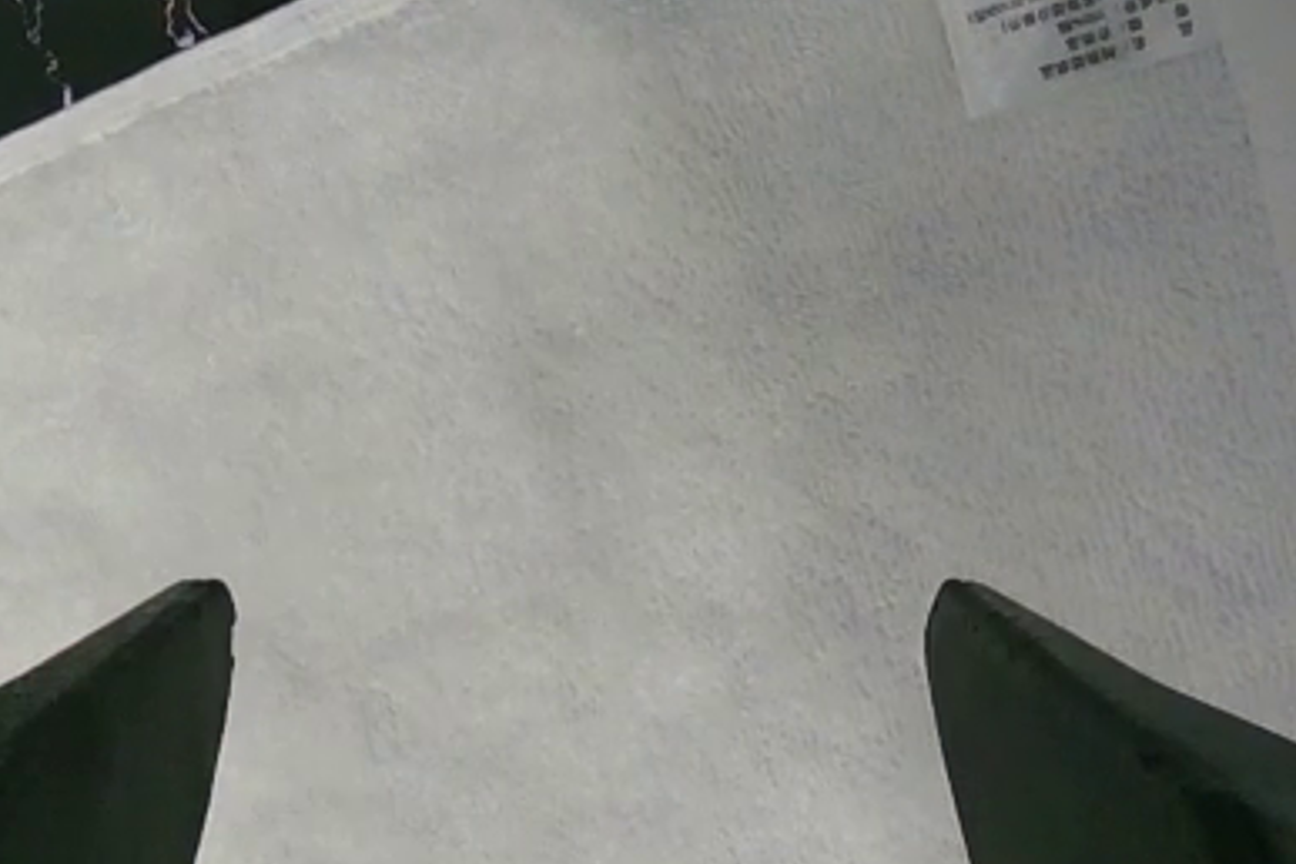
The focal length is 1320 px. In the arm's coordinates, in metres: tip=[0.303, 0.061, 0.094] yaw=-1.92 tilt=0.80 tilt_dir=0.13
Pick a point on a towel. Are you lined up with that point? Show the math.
Towel: at (852, 205)
Going straight down, the gripper lands at: (790, 476)
Error right in the picture ≈ 0.010 m
Error up in the picture ≈ 0.045 m
Picture right, in the arm's axes = (cos(yaw), sin(yaw)) = (cos(-1.92), sin(-1.92)) = (-0.342, -0.940)
Picture up, in the arm's axes = (-sin(yaw), cos(yaw)) = (0.940, -0.342)
Move = error right × picture right + error up × picture up = 0.010 × (-0.342, -0.940) + 0.045 × (0.940, -0.342) = (0.039, -0.025) m
Goal = tip + move = (0.303, 0.061) + (0.039, -0.025) = (0.342, 0.036) m
Length of the move = √(0.039² + (-0.025)²) = 0.046 m
Lined up (within 0.02 m)? 0.046 ≥ 0.02, so no
